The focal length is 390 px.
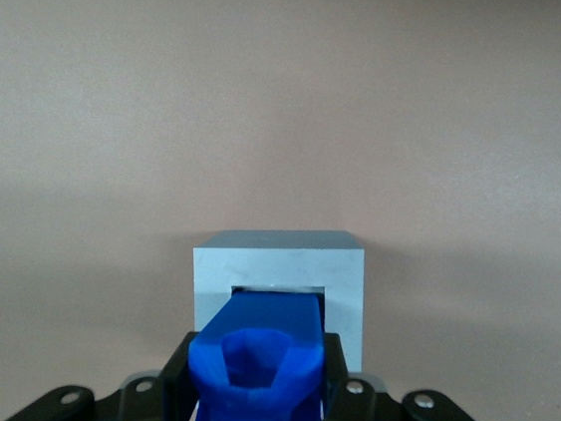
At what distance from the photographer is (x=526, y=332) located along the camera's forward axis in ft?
0.919

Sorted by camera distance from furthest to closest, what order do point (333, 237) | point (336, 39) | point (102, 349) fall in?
point (102, 349), point (336, 39), point (333, 237)

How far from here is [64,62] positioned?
277 mm

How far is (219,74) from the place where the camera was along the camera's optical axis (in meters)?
0.274

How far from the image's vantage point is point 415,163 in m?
0.274

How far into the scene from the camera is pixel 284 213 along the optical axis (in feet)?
0.917

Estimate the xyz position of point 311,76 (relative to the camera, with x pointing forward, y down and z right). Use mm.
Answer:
(272, -95, 22)

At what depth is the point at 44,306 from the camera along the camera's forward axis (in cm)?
29.0

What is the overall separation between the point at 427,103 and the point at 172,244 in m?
0.211

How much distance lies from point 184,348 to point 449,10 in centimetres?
27.6

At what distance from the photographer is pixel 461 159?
273 millimetres

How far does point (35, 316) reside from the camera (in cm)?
29.1

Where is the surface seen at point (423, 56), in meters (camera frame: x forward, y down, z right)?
(0.268, -0.109, 0.102)

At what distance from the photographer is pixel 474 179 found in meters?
0.273

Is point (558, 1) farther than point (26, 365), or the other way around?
point (26, 365)

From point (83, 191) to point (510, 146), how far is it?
312mm

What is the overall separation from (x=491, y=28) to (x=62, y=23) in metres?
0.304

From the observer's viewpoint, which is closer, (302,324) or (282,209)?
(302,324)

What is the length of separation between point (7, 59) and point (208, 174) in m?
0.165

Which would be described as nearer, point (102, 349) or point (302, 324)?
point (302, 324)

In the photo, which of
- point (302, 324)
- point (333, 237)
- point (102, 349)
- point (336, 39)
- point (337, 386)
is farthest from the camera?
point (102, 349)

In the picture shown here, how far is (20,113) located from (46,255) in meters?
0.105

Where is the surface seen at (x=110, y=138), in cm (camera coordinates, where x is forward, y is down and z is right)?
(27.9, -5.2, -12.3)
